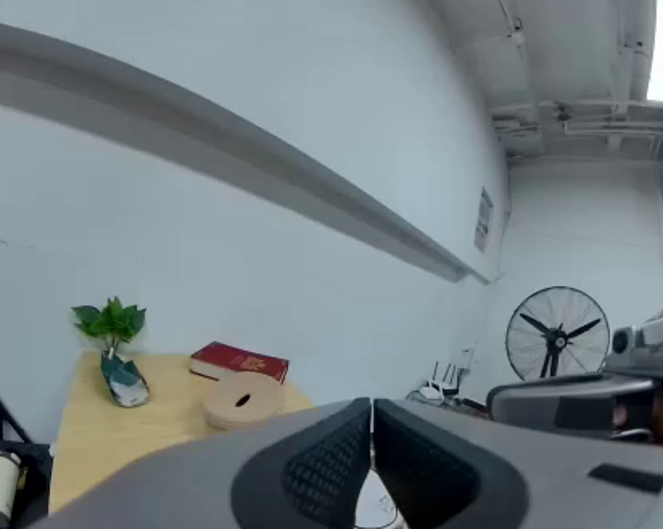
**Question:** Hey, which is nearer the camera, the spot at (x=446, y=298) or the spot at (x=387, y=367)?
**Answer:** The spot at (x=387, y=367).

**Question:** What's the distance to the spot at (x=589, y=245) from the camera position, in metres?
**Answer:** 1.68 meters.

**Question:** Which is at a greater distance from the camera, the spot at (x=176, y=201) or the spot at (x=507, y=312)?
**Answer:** The spot at (x=507, y=312).

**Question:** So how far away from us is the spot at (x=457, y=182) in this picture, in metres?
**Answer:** 1.56 meters.

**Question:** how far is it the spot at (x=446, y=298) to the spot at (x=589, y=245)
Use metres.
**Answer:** 1.74 meters.

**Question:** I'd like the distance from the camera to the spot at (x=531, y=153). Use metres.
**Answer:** 2.23 meters.

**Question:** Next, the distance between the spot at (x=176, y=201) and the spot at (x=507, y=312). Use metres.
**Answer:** 2.91 meters.

